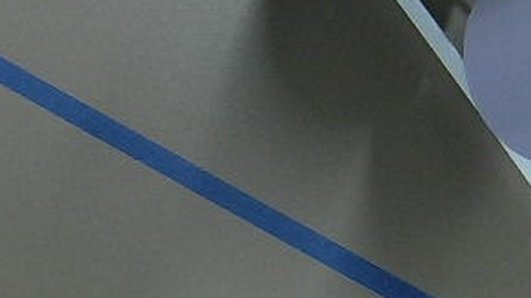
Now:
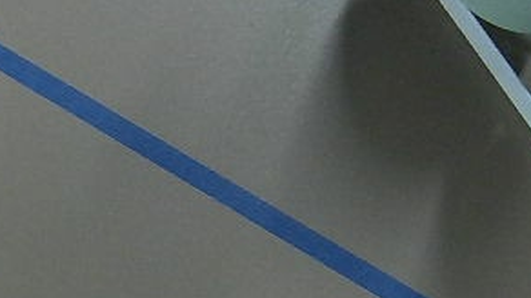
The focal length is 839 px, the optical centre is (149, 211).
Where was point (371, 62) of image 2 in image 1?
[296, 19]
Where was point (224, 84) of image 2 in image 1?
[148, 45]
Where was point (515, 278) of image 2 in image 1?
[444, 233]
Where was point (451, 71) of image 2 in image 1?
[377, 26]
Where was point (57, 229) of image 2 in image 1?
out of view
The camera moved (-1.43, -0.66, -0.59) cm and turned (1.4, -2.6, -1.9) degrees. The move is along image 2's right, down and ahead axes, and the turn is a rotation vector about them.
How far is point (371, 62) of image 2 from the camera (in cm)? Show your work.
Same point in image 1: (296, 19)
Lens distortion: small
Corrected for the turn = (296, 19) rotated by (-1.4, 2.6, 1.9) degrees = (341, 44)
Disparity in x = 341 - 371 = -30 px
Pixels from centre = 341 - 149 = 192 px
Depth = (focal length * move right - pixels from centre * move ahead) / disparity = (839 * (-1.43) - 192 * (-0.59)) / (-30) = (-1199.77 - (-113.28)) / (-30) = -1086.49 / (-30) = 36.2 cm
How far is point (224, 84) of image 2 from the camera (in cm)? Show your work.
Same point in image 1: (148, 45)
Lens distortion: small
Corrected for the turn = (148, 45) rotated by (-1.4, 2.6, 1.9) degrees = (191, 67)
Disparity in x = 191 - 224 = -33 px
Pixels from centre = 191 - 149 = 42 px
Depth = (focal length * move right - pixels from centre * move ahead) / disparity = (839 * (-1.43) - 42 * (-0.59)) / (-33) = (-1199.77 - (-24.78)) / (-33) = -1174.99 / (-33) = 35.6 cm
